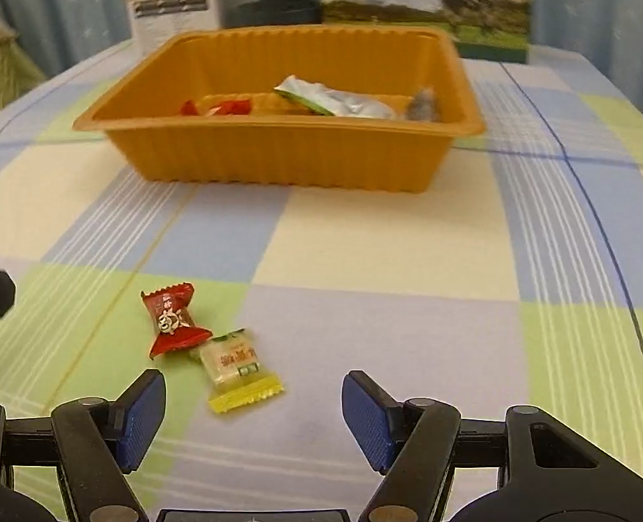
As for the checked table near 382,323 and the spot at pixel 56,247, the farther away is the spot at pixel 56,247.
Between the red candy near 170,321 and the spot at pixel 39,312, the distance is nine centimetres.
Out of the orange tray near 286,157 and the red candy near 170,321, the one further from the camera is the orange tray.
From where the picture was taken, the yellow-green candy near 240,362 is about twenty centimetres away.
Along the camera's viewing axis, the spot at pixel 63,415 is eight centimetres out.
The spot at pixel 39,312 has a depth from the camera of twenty-four centimetres.
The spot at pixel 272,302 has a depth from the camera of twenty-five centimetres.
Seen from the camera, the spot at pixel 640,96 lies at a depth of sixty-six centimetres.
